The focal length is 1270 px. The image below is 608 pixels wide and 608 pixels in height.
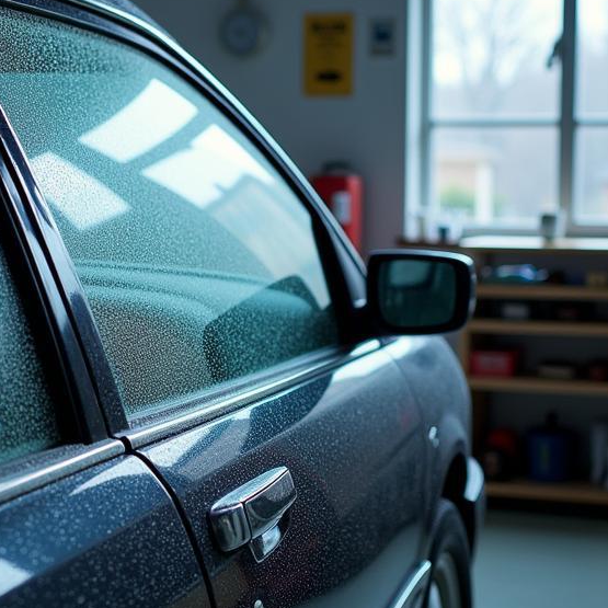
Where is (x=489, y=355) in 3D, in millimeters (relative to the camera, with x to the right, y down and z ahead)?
(788, 220, 5514)

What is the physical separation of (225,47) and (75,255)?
5060mm

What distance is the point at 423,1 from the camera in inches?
237

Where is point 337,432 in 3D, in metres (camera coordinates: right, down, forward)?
(0.04, 0.15, 1.54)

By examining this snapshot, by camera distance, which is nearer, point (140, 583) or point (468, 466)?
point (140, 583)

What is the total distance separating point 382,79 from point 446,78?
14.5 inches

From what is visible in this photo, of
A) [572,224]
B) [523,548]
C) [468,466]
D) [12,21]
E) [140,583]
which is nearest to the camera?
[140,583]

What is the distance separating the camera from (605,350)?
5.79 meters

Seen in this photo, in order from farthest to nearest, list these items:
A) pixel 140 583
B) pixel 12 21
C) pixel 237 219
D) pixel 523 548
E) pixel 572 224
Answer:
1. pixel 572 224
2. pixel 523 548
3. pixel 237 219
4. pixel 12 21
5. pixel 140 583

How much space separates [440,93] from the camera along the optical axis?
20.0ft

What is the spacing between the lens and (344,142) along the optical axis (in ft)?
19.6

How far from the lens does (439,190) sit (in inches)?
241

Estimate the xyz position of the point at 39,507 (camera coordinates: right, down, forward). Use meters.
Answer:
(-0.18, 0.14, 0.87)

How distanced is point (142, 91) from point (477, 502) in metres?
1.31

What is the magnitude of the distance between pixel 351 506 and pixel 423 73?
4.81 meters

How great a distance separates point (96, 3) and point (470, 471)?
1.41m

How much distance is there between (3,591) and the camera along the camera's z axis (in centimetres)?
77

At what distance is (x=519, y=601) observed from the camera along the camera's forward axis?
13.6 ft

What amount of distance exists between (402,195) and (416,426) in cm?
401

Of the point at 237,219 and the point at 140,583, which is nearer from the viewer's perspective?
the point at 140,583

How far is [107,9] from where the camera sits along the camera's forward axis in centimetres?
139

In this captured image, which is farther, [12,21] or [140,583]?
[12,21]

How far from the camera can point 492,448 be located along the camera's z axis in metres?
5.56
